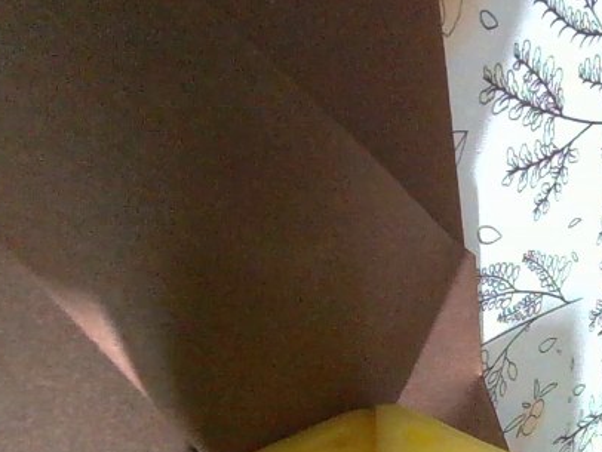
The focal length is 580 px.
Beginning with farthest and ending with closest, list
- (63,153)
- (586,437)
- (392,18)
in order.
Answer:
(586,437) → (392,18) → (63,153)

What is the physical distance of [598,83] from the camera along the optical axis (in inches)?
4.45

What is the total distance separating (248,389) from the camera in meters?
0.077

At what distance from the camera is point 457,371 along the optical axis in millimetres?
103

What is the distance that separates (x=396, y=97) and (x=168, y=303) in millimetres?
42

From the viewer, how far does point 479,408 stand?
0.110m

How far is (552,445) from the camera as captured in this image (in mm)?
132

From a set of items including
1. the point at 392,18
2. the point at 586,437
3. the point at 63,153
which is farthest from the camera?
the point at 586,437

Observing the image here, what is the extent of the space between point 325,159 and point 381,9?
0.022 meters

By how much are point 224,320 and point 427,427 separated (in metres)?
0.033

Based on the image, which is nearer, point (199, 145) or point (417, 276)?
point (199, 145)

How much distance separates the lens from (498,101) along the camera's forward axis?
96mm

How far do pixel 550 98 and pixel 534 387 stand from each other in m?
0.062

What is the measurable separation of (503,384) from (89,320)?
8.4cm

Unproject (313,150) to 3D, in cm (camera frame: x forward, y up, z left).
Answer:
(7.6, 1.0, -0.2)

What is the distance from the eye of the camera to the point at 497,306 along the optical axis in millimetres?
108

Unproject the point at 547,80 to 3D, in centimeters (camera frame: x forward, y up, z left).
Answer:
(10.3, 2.7, -4.6)

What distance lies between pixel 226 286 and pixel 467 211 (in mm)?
47

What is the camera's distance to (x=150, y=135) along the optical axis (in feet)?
0.206

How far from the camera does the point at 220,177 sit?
2.71 inches

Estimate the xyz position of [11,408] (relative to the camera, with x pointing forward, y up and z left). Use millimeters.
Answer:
(61, -18, 29)

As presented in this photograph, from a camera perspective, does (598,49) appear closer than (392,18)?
No

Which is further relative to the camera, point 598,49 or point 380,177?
point 598,49
